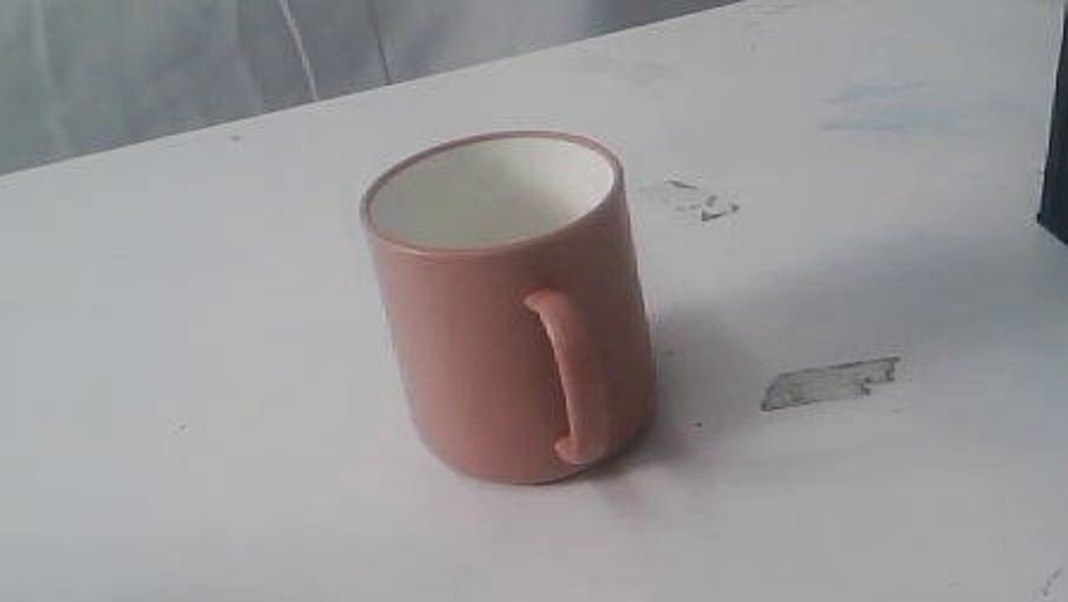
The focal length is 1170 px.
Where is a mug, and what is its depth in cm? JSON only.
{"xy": [510, 305], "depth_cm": 33.4}
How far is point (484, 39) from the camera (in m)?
0.768
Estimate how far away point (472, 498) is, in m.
0.379
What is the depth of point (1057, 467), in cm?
36.4
